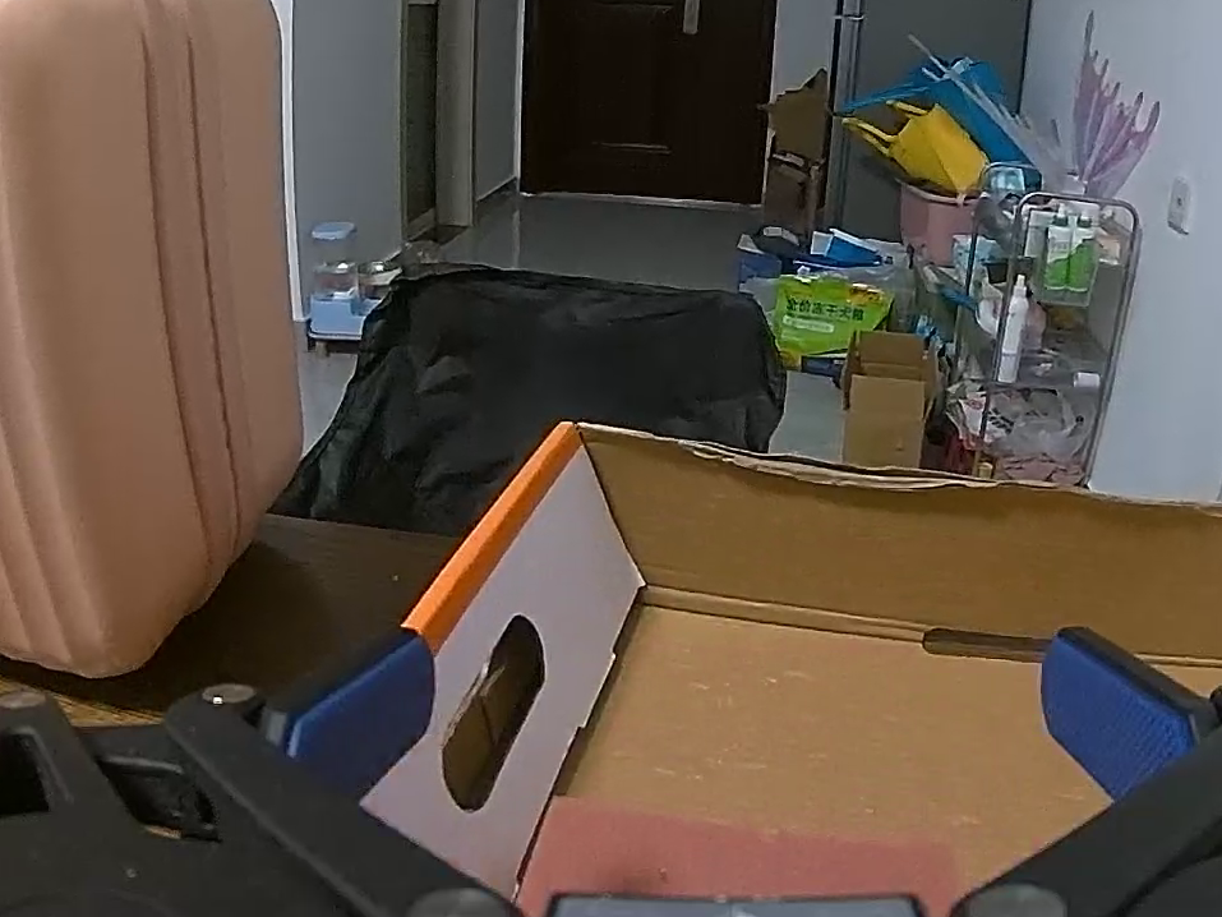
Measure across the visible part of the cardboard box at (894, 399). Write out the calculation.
Real size ≈ 17.8 cm
Edges: (842, 398), (929, 401)
Size in the image = √((929 - 842)² + (401 - 398)²) = 87 px
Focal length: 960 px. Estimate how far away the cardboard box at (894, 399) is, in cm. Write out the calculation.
Distance = focal length × real size / size in the image = 960 × 17.8 / 87 = 196.4 cm
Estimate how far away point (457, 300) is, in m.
1.08
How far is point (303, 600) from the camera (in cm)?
32.9
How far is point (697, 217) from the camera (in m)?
4.33
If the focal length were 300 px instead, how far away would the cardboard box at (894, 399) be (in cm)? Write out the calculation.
Distance = focal length × real size / size in the image = 300 × 17.8 / 87 = 61.4 cm
